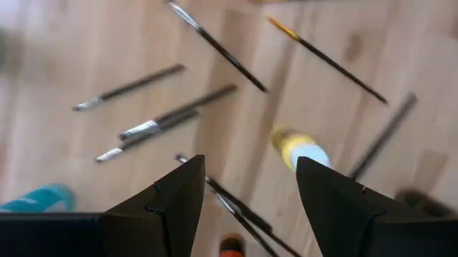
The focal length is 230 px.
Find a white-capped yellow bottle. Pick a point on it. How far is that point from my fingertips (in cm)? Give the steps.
Where the fingertips would meet: at (252, 171), depth ≈ 11.0 cm
White-capped yellow bottle: at (295, 145), depth ≈ 19.7 cm
Forward = object depth - fingertip depth = 19.7 - 11.0 = 8.7 cm
Right of the fingertips ≈ 4.5 cm
Down from the fingertips ≈ -0.7 cm
Straight-line distance = sqrt(forward^2 + right^2 + down^2) = sqrt(8.7^2 + 4.5^2 + (-0.7)^2) = 9.8 cm
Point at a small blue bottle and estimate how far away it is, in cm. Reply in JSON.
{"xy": [51, 198], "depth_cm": 26.3}
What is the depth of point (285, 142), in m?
0.218
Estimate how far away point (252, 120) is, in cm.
27.2
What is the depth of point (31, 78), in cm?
27.1
